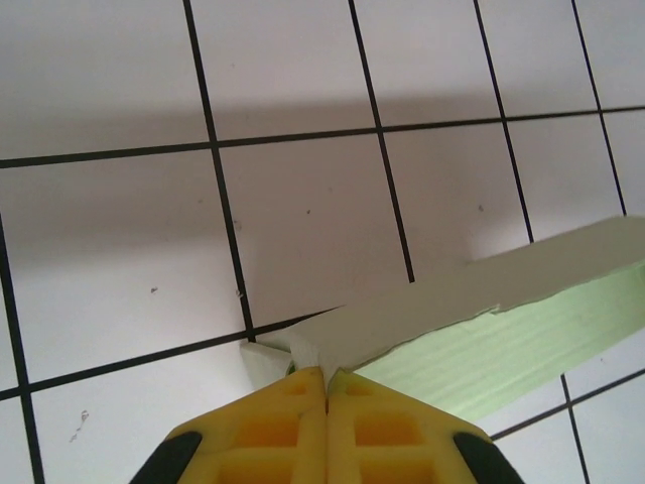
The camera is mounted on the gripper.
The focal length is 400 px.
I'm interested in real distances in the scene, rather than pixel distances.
pixel (x=130, y=422) to pixel (x=398, y=132) straight line: 215 millimetres
depth of pixel (x=108, y=255): 188 millimetres
pixel (x=398, y=132) depth value: 248 millimetres
pixel (x=411, y=67) depth value: 257 millimetres
pixel (x=130, y=422) depth value: 182 millimetres
pixel (x=418, y=165) z distance from camera: 250 millimetres
pixel (x=26, y=137) depth (from camera): 182 millimetres
